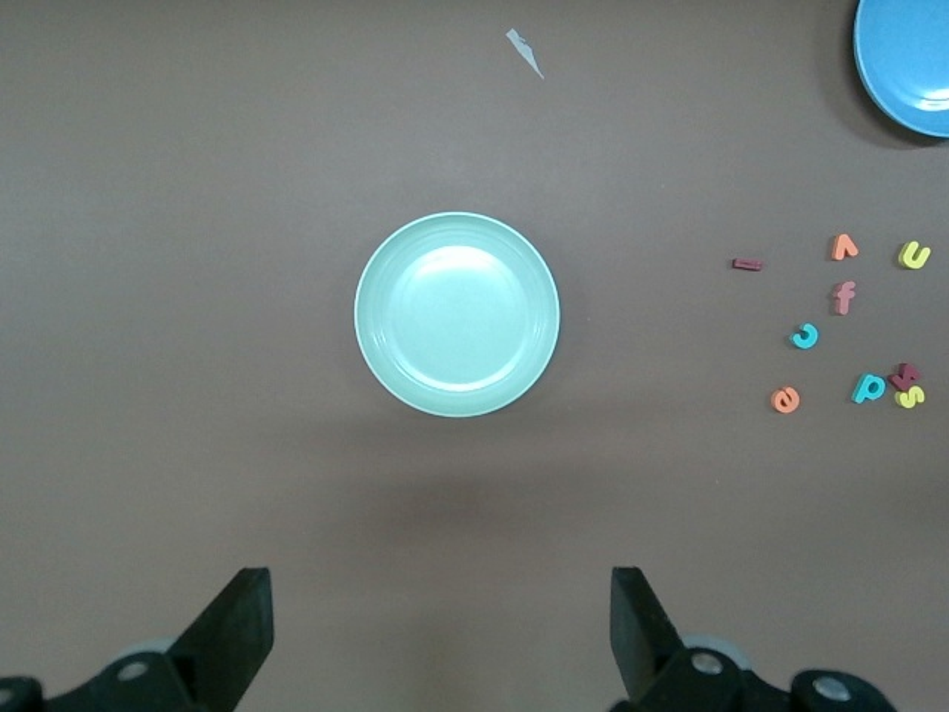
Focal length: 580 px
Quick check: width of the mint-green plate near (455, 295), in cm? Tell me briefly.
Close to 19.6 centimeters.
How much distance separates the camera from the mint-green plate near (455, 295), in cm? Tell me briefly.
57.0 centimeters or so.
